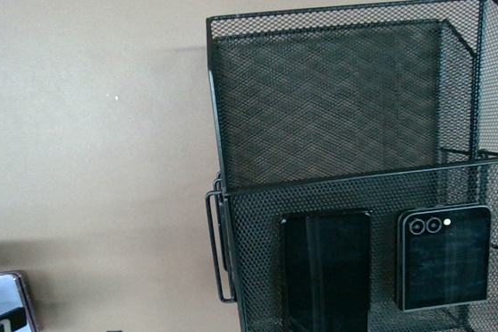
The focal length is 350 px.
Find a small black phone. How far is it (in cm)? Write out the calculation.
Location: (443, 242)
Endpoints: (397, 257), (488, 257)
Size in the image = 488 - 397 = 91 px
True size ≈ 7.3 cm
Distance = focal length · true size / size in the image = 350 · 7.3 / 91 = 28.1 cm
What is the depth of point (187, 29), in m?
0.349
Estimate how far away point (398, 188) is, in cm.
26.5
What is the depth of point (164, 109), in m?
0.364
